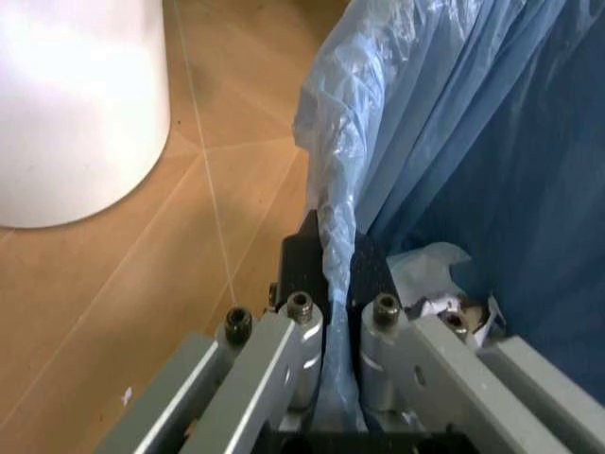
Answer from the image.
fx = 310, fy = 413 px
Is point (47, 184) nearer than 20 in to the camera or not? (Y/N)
Y
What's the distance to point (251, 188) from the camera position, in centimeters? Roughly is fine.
54 cm
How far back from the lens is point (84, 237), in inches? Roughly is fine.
17 in
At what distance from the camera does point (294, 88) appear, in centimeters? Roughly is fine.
66 cm
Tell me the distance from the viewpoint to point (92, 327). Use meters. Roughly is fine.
0.39 m
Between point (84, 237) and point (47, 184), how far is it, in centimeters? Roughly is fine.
7 cm
